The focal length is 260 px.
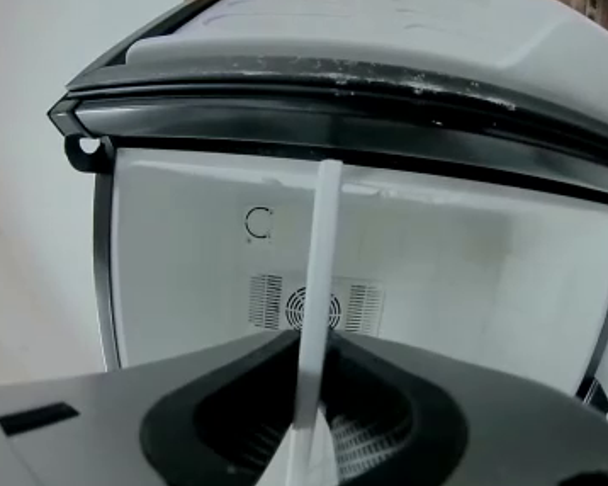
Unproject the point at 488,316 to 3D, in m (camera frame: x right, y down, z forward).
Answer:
(0.269, 0.116, 0.330)

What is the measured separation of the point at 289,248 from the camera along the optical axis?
37.3 centimetres

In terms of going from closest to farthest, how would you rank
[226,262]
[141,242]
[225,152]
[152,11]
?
[225,152] → [141,242] → [226,262] → [152,11]

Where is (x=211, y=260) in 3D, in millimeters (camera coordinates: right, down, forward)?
(-115, 24, 311)

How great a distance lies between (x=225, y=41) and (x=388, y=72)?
8.8cm

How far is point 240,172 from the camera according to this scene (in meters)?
0.16

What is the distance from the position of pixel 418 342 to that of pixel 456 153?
0.35 metres

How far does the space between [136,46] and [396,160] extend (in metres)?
0.18

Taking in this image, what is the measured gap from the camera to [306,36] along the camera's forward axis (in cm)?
10.6

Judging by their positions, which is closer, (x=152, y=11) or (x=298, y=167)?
(x=298, y=167)

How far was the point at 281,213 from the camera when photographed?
0.36 m

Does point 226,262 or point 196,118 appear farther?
point 226,262

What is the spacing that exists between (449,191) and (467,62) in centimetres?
7.7

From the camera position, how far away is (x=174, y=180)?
0.20m

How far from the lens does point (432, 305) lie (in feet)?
1.19

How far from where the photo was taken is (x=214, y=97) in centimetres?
10.6

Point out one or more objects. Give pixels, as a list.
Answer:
- shelf (320, 265)

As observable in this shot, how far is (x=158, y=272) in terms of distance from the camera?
0.719 feet
